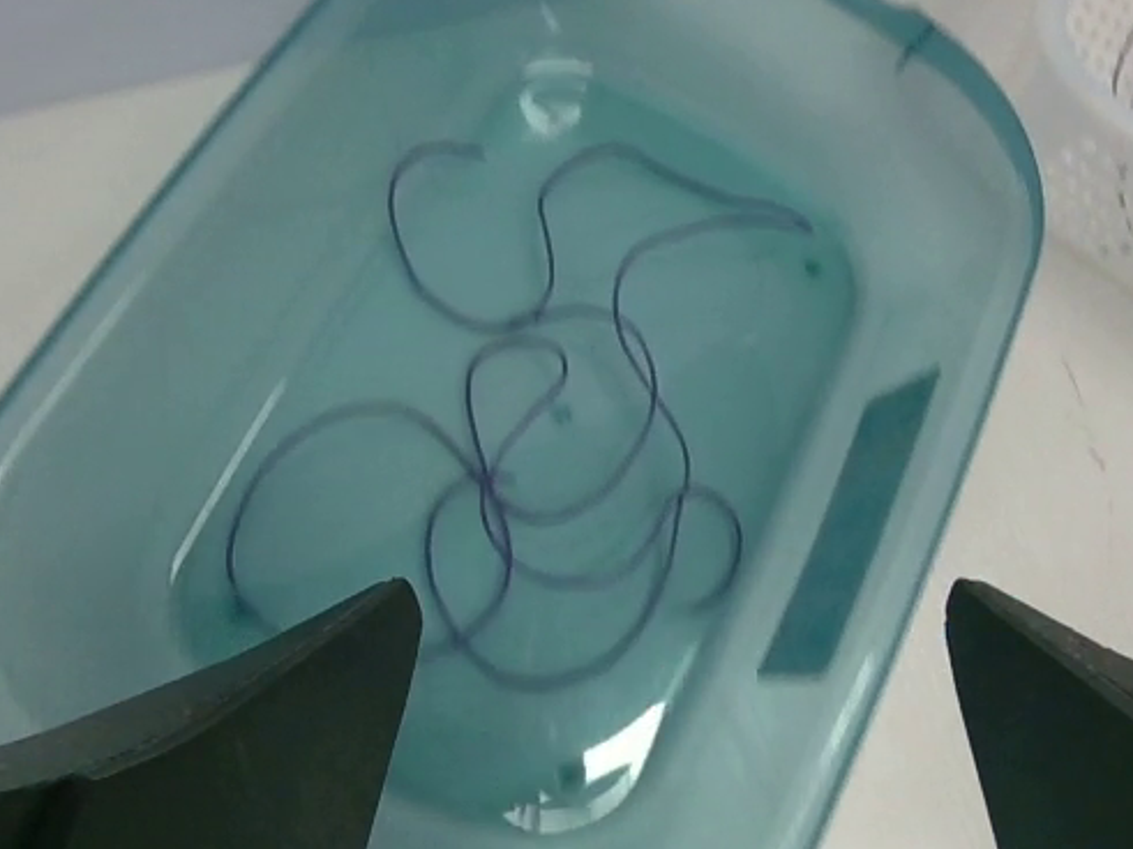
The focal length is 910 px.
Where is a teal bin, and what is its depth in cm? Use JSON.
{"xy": [578, 298], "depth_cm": 36.7}
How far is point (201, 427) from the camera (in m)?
0.298
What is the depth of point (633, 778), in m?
0.331
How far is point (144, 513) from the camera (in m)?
0.283
